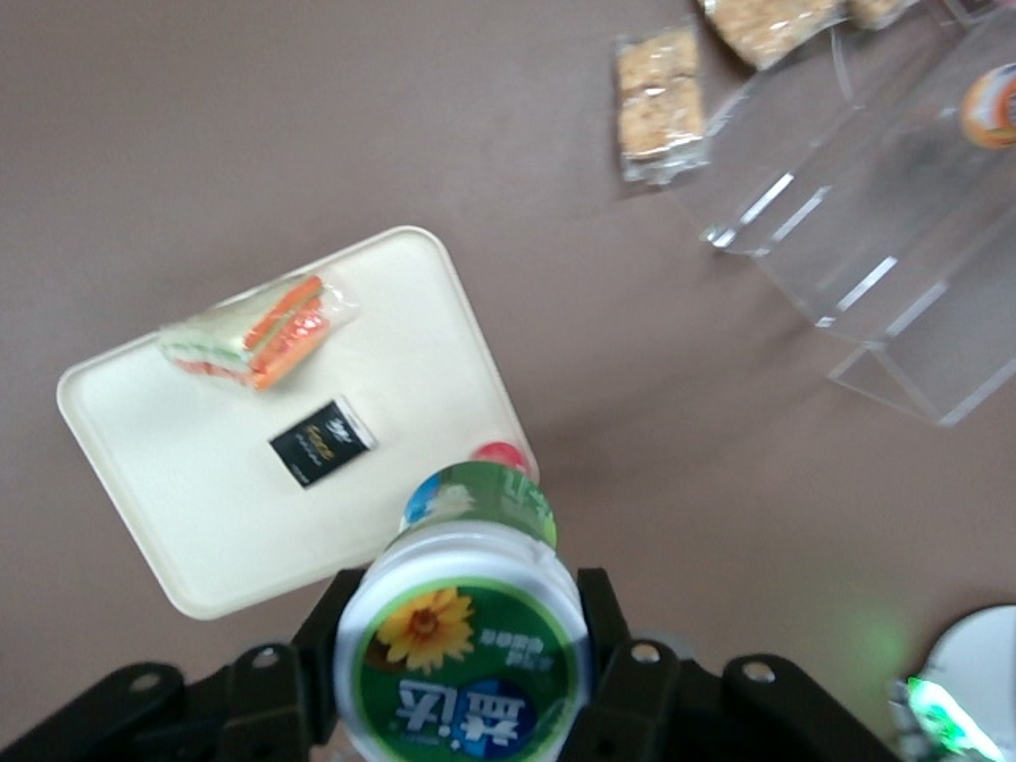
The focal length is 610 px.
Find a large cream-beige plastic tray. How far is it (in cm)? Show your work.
Pixel: (230, 535)
Edges: (117, 508), (486, 348)
Apparent size = √((486 − 117)² + (508 − 348)²) = 402 px
Actual size ≈ 38.4 cm
Depth = focal length × actual size ÷ apparent size = 610 × 38.4 ÷ 402 = 58.3 cm
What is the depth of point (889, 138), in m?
0.494
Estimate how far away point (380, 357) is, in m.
0.542
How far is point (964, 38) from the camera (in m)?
0.477
